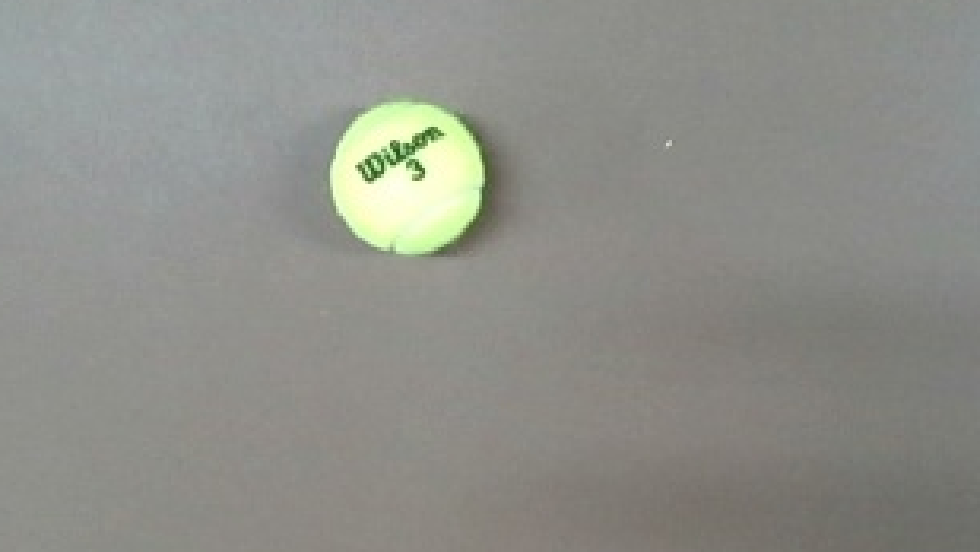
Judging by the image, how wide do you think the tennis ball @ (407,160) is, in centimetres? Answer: 6.7
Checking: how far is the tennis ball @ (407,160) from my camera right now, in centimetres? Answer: 52.8
